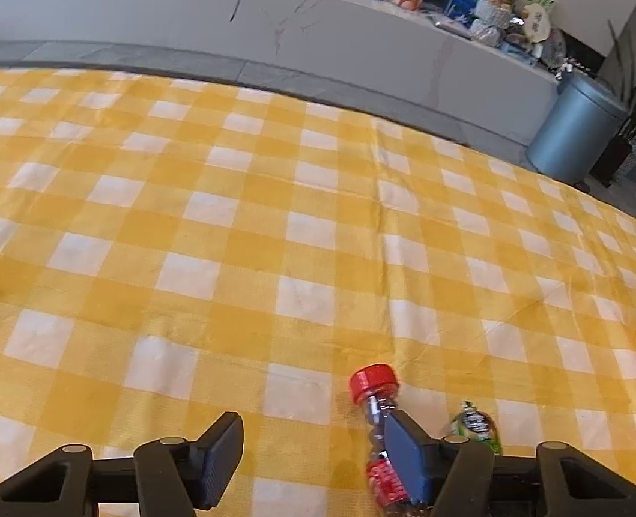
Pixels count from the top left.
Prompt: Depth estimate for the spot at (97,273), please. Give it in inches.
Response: 9.0 inches.

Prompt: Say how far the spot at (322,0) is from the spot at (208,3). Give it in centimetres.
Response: 37.8 centimetres.

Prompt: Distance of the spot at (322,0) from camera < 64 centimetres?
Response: No.

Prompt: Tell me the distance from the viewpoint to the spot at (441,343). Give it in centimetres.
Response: 25.9 centimetres.

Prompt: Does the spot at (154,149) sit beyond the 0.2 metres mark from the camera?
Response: Yes.

